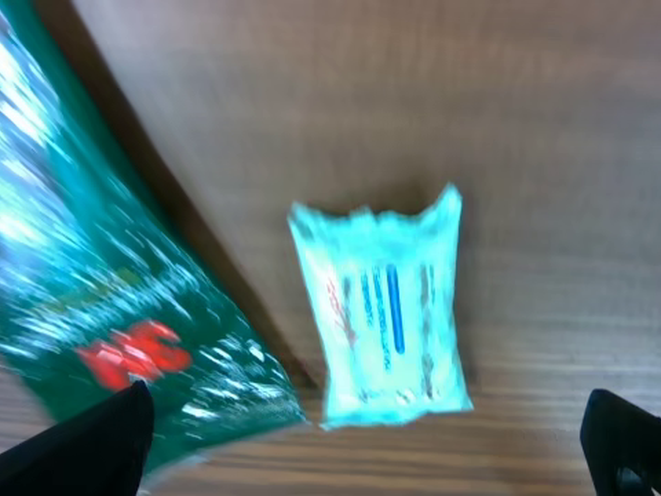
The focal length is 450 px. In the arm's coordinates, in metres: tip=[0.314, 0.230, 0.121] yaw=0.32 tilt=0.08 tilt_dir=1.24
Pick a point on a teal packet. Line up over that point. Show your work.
Teal packet: at (376, 259)
Going straight down, the gripper lands at: (357, 234)
Offset right in the picture ≈ 0.009 m
Offset up in the picture ≈ -0.009 m
Picture right, in the arm's axes = (cos(yaw), sin(yaw)) = (cos(0.32), sin(0.32)) = (0.949, 0.315)
Picture up, in the arm's axes = (-sin(yaw), cos(yaw)) = (-0.315, 0.949)
Move = offset right × picture right + offset up × picture up = 0.009 × (0.949, 0.315) + (-0.009) × (-0.315, 0.949) = (0.011, -0.006) m
Target = tip + move = (0.314, 0.230) + (0.011, -0.006) = (0.325, 0.224) m
Length of the move = √(0.011² + (-0.006)²) = 0.013 m
Lined up before moving (within 0.02 m)? 0.013 < 0.02, so yes
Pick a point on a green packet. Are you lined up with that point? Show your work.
Green packet: at (86, 294)
Going straight down, the gripper lands at: (357, 234)
Offset right in the picture ≈ -0.131 m
Offset up in the picture ≈ -0.032 m
Picture right, in the arm's axes = (cos(yaw), sin(yaw)) = (cos(0.32), sin(0.32)) = (0.949, 0.315)
Picture up, in the arm's axes = (-sin(yaw), cos(yaw)) = (-0.315, 0.949)
Move = offset right × picture right + offset up × picture up = -0.131 × (0.949, 0.315) + (-0.032) × (-0.315, 0.949) = (-0.114, -0.072) m
Target = tip + move = (0.314, 0.230) + (-0.114, -0.072) = (0.200, 0.158) m
Length of the move = √((-0.114)² + (-0.072)²) = 0.135 m
Lined up (within 0.02 m)? 0.135 ≥ 0.02, so no
